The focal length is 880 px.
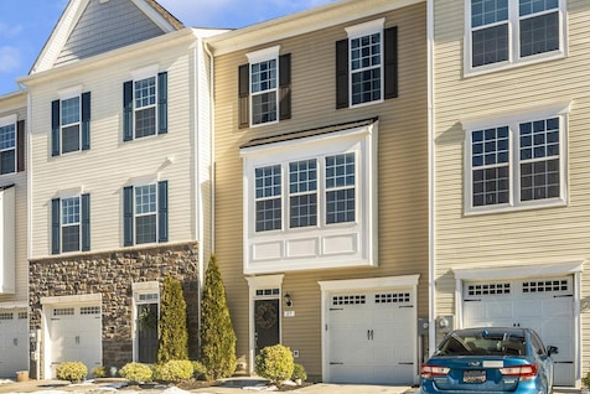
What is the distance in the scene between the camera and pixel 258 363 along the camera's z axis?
2012 centimetres

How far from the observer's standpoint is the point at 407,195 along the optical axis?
66.4 ft

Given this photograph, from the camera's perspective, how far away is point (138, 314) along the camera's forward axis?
80.8ft

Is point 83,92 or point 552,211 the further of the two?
point 83,92

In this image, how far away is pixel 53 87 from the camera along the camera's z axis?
89.2 ft

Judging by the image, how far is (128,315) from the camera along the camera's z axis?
24.7 metres

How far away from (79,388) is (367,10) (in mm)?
11694

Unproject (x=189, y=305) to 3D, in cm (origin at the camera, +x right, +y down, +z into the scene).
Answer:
(-277, 284, 2316)

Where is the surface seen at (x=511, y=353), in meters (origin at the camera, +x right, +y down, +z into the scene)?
(3.15, 2.29, 12.80)

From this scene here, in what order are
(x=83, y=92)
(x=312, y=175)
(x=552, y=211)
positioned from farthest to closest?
(x=83, y=92) > (x=312, y=175) > (x=552, y=211)

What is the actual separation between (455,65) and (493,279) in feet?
15.5

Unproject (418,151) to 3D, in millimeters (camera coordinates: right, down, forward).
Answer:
(2840, -1041, 20157)

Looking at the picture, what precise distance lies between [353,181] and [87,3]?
1153 cm

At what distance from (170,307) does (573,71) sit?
1154cm

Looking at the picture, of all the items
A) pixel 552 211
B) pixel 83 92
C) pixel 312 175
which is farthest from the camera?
pixel 83 92

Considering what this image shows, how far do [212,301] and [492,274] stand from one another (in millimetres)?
7563

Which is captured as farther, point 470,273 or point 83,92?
point 83,92

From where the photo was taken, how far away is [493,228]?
60.1ft

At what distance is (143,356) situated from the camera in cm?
2432

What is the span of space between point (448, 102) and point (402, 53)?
2.19 m

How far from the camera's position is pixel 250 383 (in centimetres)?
2119

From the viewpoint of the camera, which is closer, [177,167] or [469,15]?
[469,15]

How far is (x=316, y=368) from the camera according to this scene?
21.5m
